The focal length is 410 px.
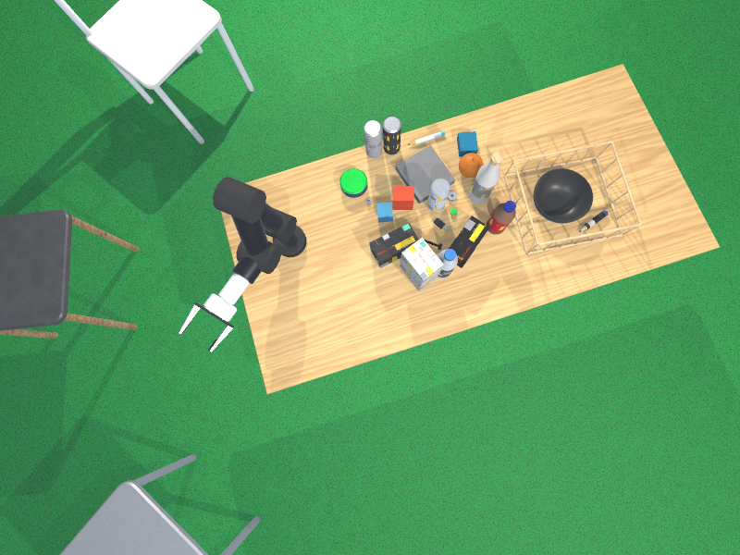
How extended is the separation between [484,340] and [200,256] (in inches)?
54.54

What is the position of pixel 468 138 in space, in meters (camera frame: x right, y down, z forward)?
(0.305, -0.431, 1.282)

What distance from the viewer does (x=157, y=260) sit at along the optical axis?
2.00 metres

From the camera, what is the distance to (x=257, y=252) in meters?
0.96

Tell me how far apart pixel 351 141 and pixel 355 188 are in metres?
0.91

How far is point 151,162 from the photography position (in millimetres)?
2110

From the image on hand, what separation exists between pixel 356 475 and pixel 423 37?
2.17m

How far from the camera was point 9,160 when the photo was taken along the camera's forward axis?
2153 mm

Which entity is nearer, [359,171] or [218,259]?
[359,171]

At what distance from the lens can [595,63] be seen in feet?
6.90

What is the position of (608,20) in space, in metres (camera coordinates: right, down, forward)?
(1.236, -1.332, 2.150)

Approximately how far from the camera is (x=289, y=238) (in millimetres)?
1123

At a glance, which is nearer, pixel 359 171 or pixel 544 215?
pixel 544 215

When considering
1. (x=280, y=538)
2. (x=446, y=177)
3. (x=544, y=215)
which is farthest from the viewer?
(x=280, y=538)

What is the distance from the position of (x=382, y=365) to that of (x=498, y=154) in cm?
109.2

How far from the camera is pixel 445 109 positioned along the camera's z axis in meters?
2.09

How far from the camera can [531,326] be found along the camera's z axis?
184.5 cm
